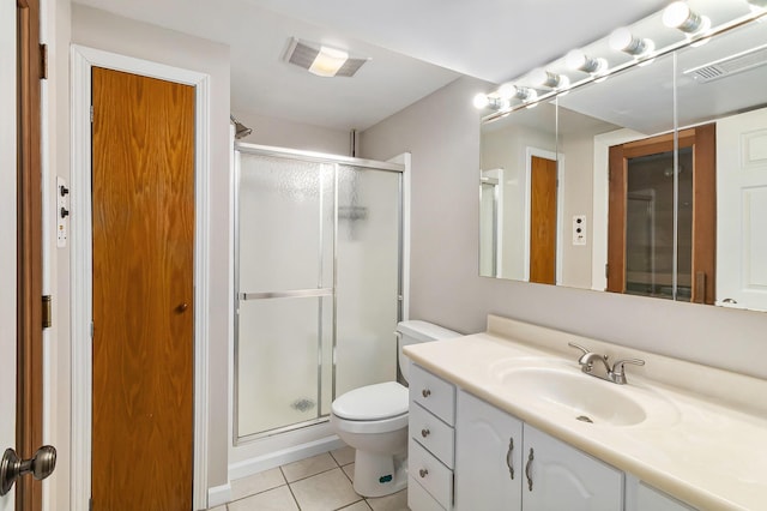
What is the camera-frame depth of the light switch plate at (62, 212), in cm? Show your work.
Edge pixels: (63, 178), (63, 247)
Physical size across the line of sight ~ 26.6 cm
Size in pixels = 247 - 178 = 69 px
Focal length ~ 340 px
Depth = focal length * physical size / size in pixels = 340 * 26.6 / 69 = 131.1 cm
